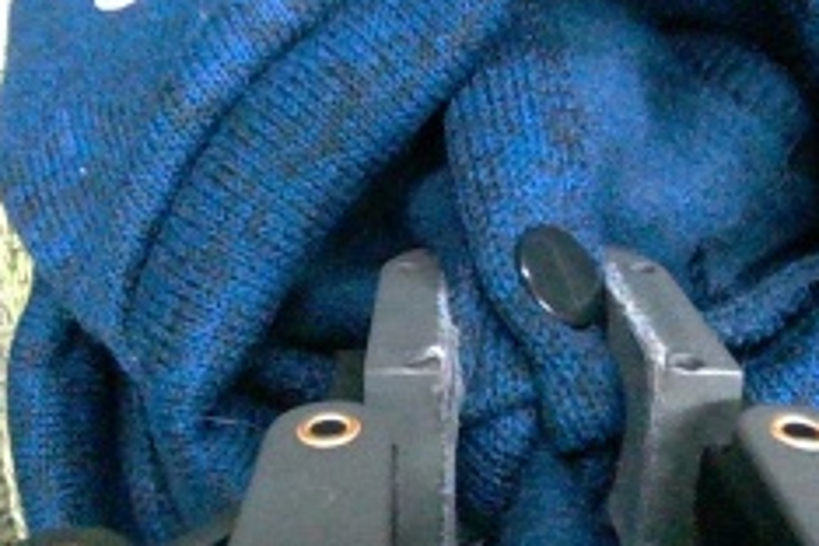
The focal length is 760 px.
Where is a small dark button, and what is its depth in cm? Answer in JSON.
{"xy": [558, 267], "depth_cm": 8.8}
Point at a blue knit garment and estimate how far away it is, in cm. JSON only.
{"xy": [551, 36], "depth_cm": 9.1}
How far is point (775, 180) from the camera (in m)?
0.100
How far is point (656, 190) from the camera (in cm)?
9.8
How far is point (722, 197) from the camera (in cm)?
9.9
